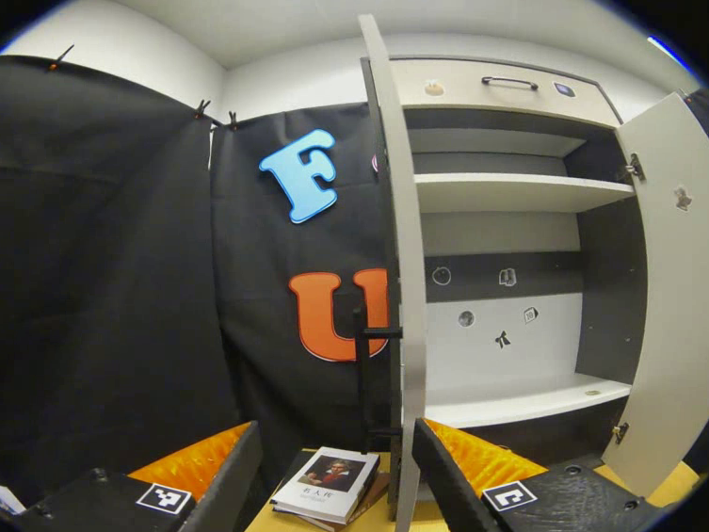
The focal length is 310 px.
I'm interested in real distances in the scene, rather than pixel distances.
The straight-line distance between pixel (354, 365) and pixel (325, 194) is 61.8 centimetres.
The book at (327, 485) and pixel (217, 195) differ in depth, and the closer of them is the book at (327, 485).
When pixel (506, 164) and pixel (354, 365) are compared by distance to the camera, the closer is pixel (506, 164).
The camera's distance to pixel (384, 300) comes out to 88.5 centimetres.
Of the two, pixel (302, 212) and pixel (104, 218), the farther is pixel (302, 212).
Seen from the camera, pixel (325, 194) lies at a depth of 94.2 centimetres.
